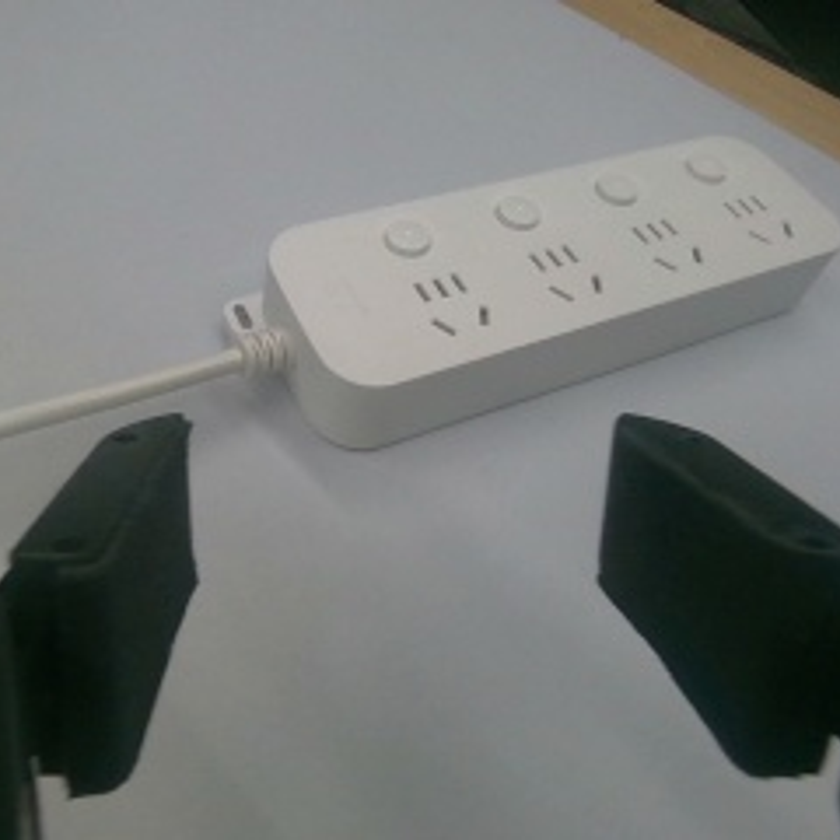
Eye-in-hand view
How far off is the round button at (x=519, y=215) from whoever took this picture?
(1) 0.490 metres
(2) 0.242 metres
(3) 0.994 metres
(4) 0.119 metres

2

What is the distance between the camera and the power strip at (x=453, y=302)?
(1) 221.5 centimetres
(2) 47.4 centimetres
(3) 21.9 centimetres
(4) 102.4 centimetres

3

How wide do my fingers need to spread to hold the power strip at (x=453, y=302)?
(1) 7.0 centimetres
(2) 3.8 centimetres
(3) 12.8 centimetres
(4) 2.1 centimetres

1

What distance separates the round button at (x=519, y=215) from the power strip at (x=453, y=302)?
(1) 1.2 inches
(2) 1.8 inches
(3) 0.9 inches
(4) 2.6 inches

2

